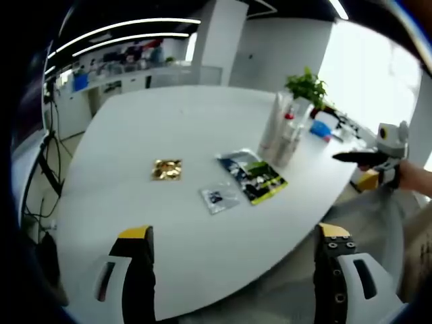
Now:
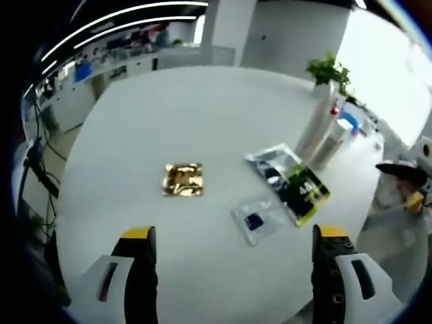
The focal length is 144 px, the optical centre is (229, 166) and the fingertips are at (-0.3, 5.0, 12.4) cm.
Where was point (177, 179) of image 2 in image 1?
[162, 169]
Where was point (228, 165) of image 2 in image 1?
[202, 160]
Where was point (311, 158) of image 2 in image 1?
[271, 157]
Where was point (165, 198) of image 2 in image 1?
[152, 182]
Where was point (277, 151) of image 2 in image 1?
[242, 152]
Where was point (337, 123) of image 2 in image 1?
[288, 124]
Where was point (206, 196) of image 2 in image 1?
[183, 180]
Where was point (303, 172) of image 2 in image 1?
[262, 167]
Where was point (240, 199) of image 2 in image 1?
[208, 184]
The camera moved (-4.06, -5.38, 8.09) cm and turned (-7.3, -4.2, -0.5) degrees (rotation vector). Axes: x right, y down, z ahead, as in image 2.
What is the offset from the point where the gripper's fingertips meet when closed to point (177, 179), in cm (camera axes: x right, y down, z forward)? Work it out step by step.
Match in image 1: (162, 169)
Lens distortion: small
Without the rotation = (162, 169) rotated by (7.3, 4.2, 0.5) degrees = (174, 150)
Disparity in y = 150 - 179 = -29 px
Pixels from centre = 150 - 166 = -16 px
Depth = (focal length × move down - pixels from centre × move ahead) / disparity = (144 × (-5.38) - (-16) × 8.09) / (-29) = (-774.72 - (-129.44)) / (-29) = -645.28 / (-29) = 22.3 cm
Right of the camera ≈ -8.6 cm
Down from the camera ≈ 2.2 cm
Offset = (right, down, depth) - fingertips = (-8.6, 2.2, 22.3) - (-0.3, 5.0, 12.4) = (-8.3, -2.8, 9.9) cm
Would closing now pinch that exact spot? no
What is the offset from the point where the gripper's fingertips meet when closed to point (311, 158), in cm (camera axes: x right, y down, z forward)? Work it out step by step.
Match in image 1: (271, 157)
Lens distortion: too large to triangulate
Estimated depth ≈ 29.1 cm
Right of the camera ≈ 18.8 cm
Down from the camera ≈ -1.8 cm
Offset = (right, down, depth) - fingertips = (18.8, -1.8, 29.1) - (-0.3, 5.0, 12.4) = (19.1, -6.8, 16.7) cm
Would closing now pinch that exact spot? no
